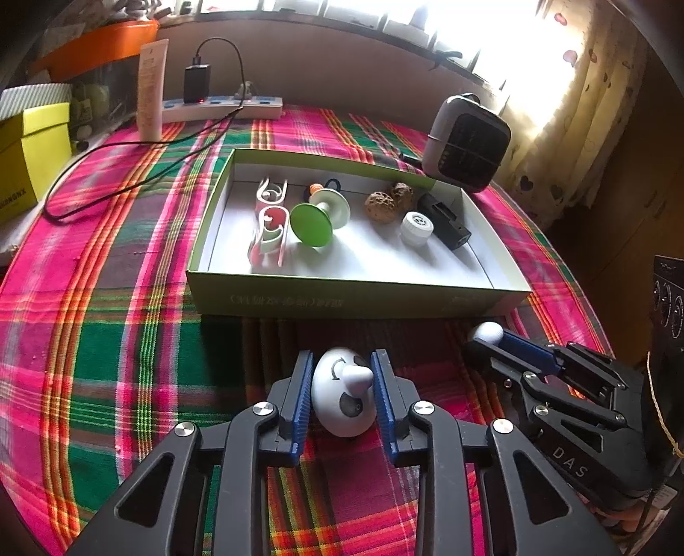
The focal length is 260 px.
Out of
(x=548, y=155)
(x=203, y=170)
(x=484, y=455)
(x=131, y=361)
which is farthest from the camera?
(x=548, y=155)

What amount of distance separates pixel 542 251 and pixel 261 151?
41.4 cm

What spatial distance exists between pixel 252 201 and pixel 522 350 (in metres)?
0.23

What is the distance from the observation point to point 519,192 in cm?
65.3

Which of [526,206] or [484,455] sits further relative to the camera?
[526,206]

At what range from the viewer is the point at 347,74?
448 mm

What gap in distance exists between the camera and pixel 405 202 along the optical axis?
9.04 inches

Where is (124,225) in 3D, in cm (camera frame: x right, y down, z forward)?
(-17.8, -5.3, 15.6)

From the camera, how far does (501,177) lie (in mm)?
681

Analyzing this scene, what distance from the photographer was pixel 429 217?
241mm

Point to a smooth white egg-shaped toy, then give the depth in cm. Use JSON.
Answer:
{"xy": [342, 393], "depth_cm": 10.3}

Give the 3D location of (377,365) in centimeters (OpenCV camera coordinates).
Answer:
(1.5, 3.1, 10.6)

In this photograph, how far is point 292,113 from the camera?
1.287ft

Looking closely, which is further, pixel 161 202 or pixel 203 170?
pixel 203 170

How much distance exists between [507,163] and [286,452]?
0.91 metres

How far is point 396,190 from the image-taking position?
0.759ft

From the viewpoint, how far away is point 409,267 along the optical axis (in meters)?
0.20

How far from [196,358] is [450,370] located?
152 mm

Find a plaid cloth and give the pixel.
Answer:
(107, 342)
